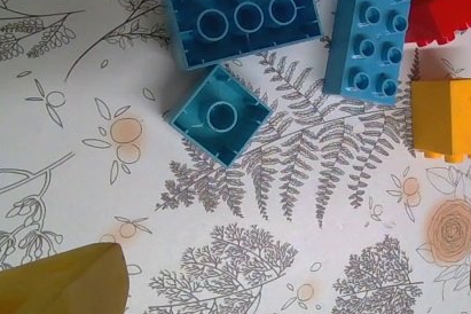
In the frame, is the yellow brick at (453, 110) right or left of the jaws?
Right.
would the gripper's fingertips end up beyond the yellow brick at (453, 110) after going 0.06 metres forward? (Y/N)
N.
